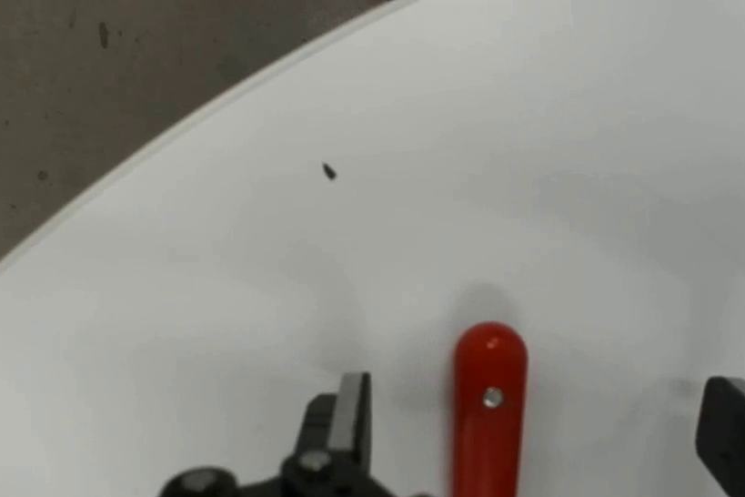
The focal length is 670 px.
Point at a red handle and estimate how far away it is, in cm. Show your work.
Location: (488, 438)
Edge pixels: (451, 438), (521, 439)
Size in the image = √((521 - 451)² + (439 - 438)²) = 70 px
Real size ≈ 1.7 cm
Distance from the camera = focal length × real size / size in the image = 670 × 1.7 / 70 = 16.3 cm
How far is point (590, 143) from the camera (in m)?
0.159
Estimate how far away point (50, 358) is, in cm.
16.7
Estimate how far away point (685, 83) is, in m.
0.157
